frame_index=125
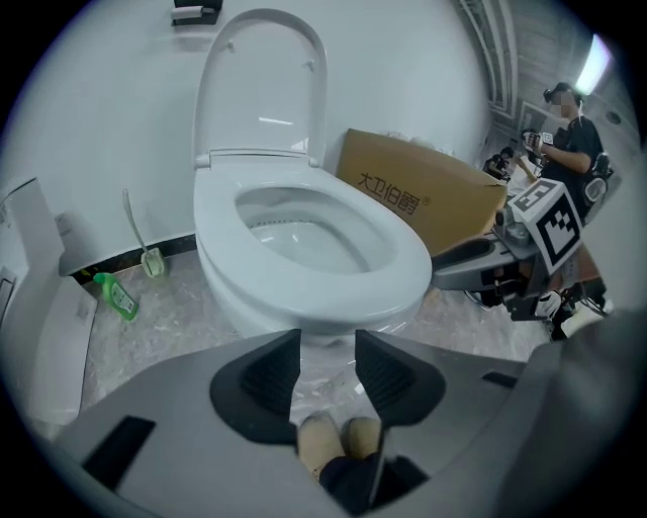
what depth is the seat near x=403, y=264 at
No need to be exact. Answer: 151 millimetres
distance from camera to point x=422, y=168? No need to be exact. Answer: 477 millimetres
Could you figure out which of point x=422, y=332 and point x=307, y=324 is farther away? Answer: point x=422, y=332
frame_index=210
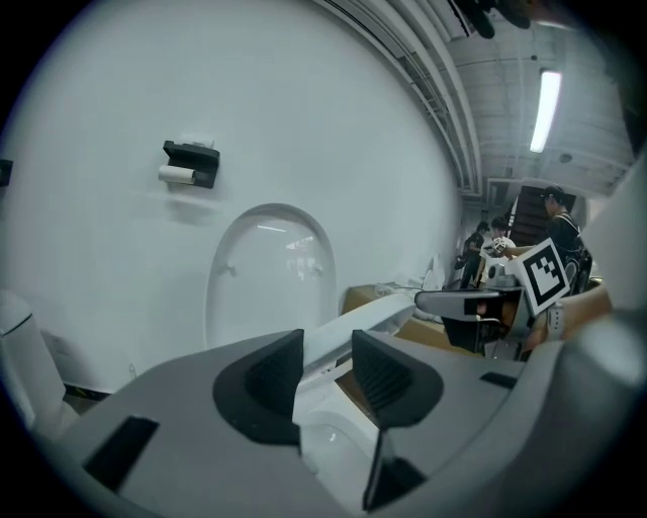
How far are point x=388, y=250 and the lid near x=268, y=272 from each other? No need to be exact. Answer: 949 millimetres
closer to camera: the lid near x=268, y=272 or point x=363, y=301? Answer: the lid near x=268, y=272
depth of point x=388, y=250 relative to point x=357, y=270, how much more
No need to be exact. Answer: 175 millimetres
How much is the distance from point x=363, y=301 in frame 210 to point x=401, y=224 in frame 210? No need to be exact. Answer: 743 millimetres
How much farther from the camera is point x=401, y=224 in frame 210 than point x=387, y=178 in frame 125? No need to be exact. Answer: 538 millimetres
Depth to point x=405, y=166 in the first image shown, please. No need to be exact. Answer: 525 millimetres
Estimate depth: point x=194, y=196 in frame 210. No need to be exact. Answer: 381 millimetres
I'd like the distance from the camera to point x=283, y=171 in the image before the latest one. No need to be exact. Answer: 364 millimetres
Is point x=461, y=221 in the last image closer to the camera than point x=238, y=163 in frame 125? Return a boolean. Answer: false
